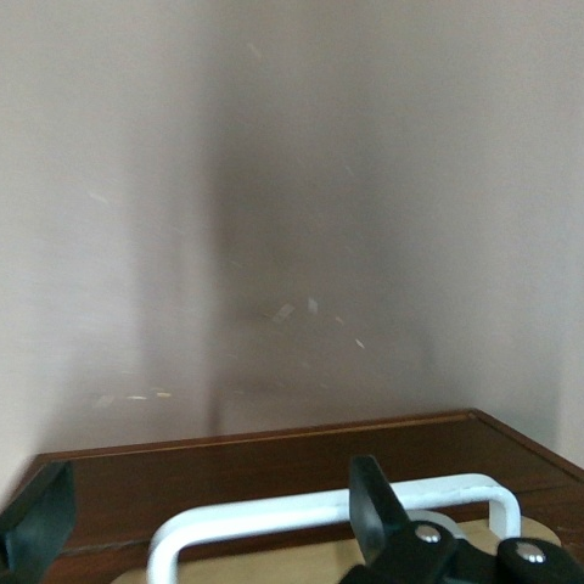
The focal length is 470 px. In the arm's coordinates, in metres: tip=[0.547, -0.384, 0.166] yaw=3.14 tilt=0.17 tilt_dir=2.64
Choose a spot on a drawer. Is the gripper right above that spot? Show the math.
Drawer: at (251, 469)
Spot straight below the gripper: (191, 344)
Error right in the picture ≈ 0.033 m
Error up in the picture ≈ -0.074 m
Picture right, in the arm's axes = (cos(yaw), sin(yaw)) = (cos(3.14), sin(3.14)) = (-1.000, 0.002)
Picture up, in the arm's axes = (-sin(yaw), cos(yaw)) = (-0.002, -1.000)
Move = error right * picture right + error up * picture up = 0.033 * (-1.000, 0.002) + (-0.074) * (-0.002, -1.000) = (-0.033, 0.074) m
Target = tip + move = (0.547, -0.384) + (-0.033, 0.074) = (0.514, -0.310) m
Length of the move = sqrt((-0.033)^2 + 0.074^2) = 0.081 m
Lined up (within 0.02 m)? 0.081 >= 0.02, so no
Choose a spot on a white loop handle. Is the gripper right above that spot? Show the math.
White loop handle: at (324, 517)
Spot straight below the gripper: (191, 344)
Error right in the picture ≈ 0.050 m
Error up in the picture ≈ -0.042 m
Picture right, in the arm's axes = (cos(yaw), sin(yaw)) = (cos(3.14), sin(3.14)) = (-1.000, 0.002)
Picture up, in the arm's axes = (-sin(yaw), cos(yaw)) = (-0.002, -1.000)
Move = error right * picture right + error up * picture up = 0.050 * (-1.000, 0.002) + (-0.042) * (-0.002, -1.000) = (-0.050, 0.042) m
Target = tip + move = (0.547, -0.384) + (-0.050, 0.042) = (0.497, -0.342) m
Length of the move = sqrt((-0.050)^2 + 0.042^2) = 0.065 m
Lined up (within 0.02 m)? 0.065 >= 0.02, so no
